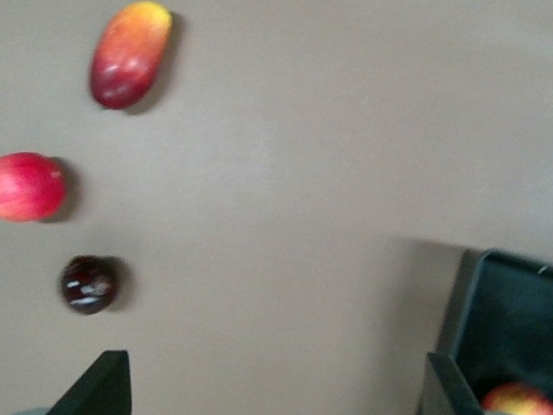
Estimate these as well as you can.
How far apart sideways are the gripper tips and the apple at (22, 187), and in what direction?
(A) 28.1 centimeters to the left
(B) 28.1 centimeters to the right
A

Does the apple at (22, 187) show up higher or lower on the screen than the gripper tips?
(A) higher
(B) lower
A

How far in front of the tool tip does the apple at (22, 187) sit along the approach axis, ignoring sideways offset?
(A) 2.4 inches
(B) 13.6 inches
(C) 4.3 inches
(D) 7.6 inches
B

